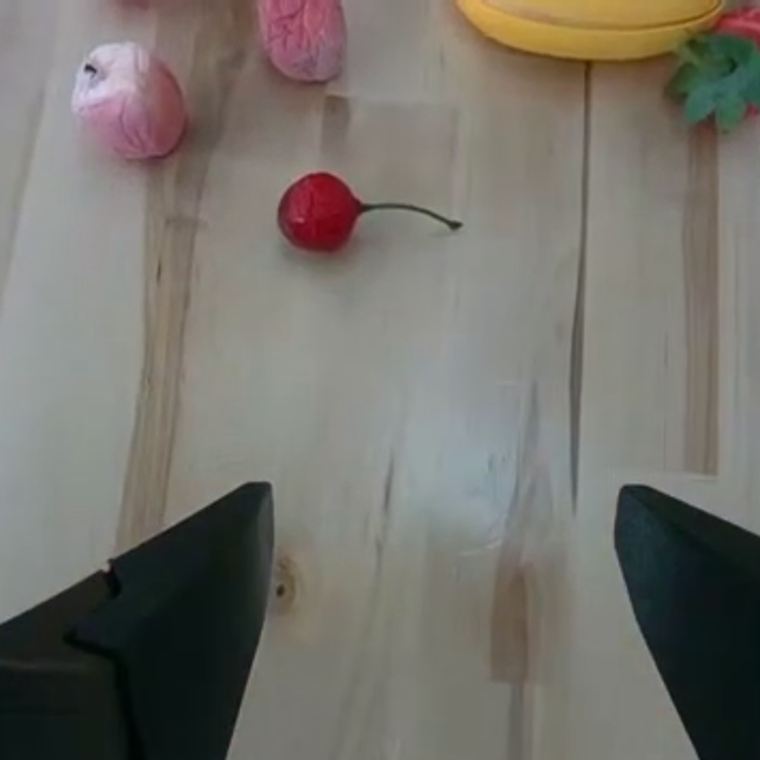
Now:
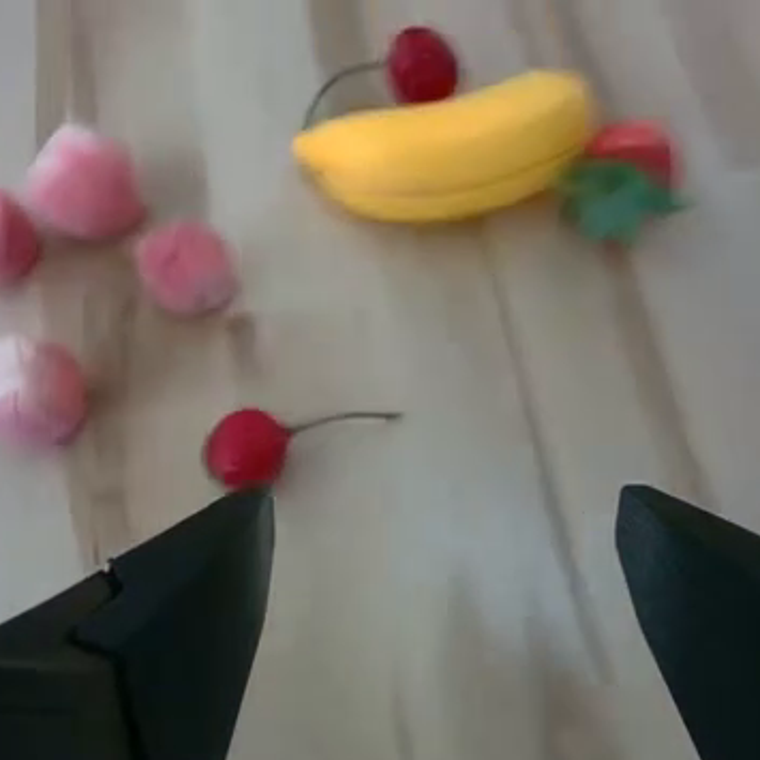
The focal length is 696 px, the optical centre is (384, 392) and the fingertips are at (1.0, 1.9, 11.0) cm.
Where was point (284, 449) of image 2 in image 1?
[353, 221]
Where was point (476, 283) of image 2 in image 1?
[568, 129]
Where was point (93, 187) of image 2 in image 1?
out of view
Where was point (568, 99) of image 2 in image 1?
out of view
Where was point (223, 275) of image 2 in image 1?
[337, 49]
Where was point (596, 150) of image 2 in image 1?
[725, 25]
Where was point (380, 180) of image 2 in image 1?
out of view
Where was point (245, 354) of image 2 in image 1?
[336, 131]
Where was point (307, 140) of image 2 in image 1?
out of view
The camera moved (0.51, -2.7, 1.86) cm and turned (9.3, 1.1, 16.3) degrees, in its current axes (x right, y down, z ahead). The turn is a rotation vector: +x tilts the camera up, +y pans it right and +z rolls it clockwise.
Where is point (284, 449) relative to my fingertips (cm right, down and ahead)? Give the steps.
In image 1: (353, 221)
Lens distortion: small
With the camera's turn undone = (353, 221) rotated by (-9.3, -1.1, -16.3) degrees = (311, 352)
Disparity in y = 352 - 449 = -97 px
Pixels from centre = 352 - 392 = -40 px
Depth = (focal length × move down - pixels from centre × move ahead) / disparity = (696 × (-2.7) - (-40) × 1.86) / (-97) = (-1879.2 - (-74.4)) / (-97) = -1804.8 / (-97) = 18.6 cm
Right of the camera = (x - centre x) × depth / focal length = (284 - 384) × 18.6 / 696 = -2.7 cm
Down from the camera = (y - centre y) × depth / focal length = (449 - 392) × 18.6 / 696 = 1.5 cm
Offset = (right, down, depth) - fingertips = (-2.7, 1.5, 18.6) - (1.0, 1.9, 11.0) = (-3.7, -0.4, 7.6) cm
Is that point where the fingertips would close? no
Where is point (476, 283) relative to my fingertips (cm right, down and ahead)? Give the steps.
In image 1: (568, 129)
Lens distortion: small
With the camera's turn undone = (568, 129) rotated by (-9.3, -1.1, -16.3) degrees = (484, 215)
Disparity in y = 215 - 283 = -68 px
Pixels from centre = 215 - 392 = -177 px
Depth = (focal length × move down - pixels from centre × move ahead) / disparity = (696 × (-2.7) - (-177) × 1.86) / (-68) = (-1879.2 - (-329.22)) / (-68) = -1549.98 / (-68) = 22.8 cm
Right of the camera = (x - centre x) × depth / focal length = (476 - 384) × 22.8 / 696 = 3.0 cm
Down from the camera = (y - centre y) × depth / focal length = (283 - 392) × 22.8 / 696 = -3.6 cm
Offset = (right, down, depth) - fingertips = (3.0, -3.6, 22.8) - (1.0, 1.9, 11.0) = (2.0, -5.5, 11.8) cm
Is that point where the fingertips would close? no
